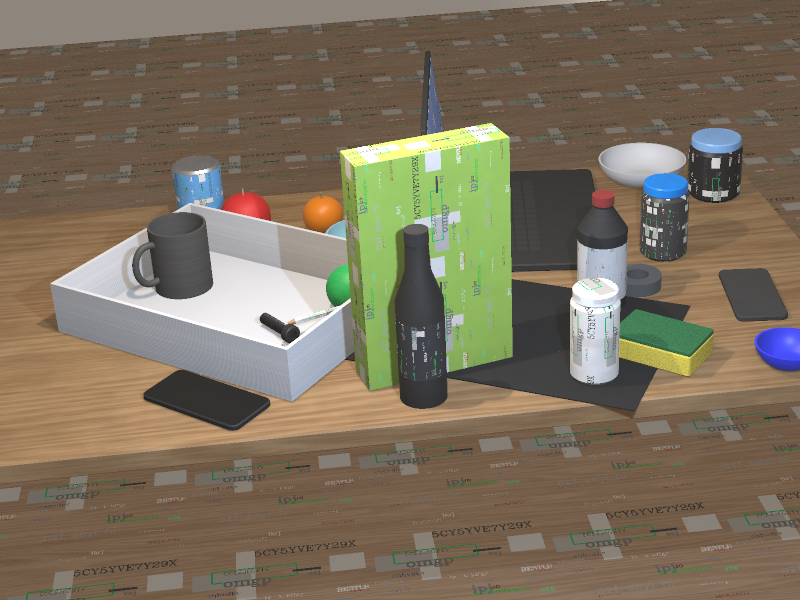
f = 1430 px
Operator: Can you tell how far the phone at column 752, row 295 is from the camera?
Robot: roughly 1.98 m
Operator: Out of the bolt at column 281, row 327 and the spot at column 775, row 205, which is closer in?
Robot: the bolt at column 281, row 327
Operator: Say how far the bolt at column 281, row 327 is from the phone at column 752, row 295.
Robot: roughly 0.65 m
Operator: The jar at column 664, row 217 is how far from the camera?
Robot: roughly 2.06 m
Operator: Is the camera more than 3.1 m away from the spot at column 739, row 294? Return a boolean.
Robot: false
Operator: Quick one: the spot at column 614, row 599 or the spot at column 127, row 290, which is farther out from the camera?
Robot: the spot at column 614, row 599
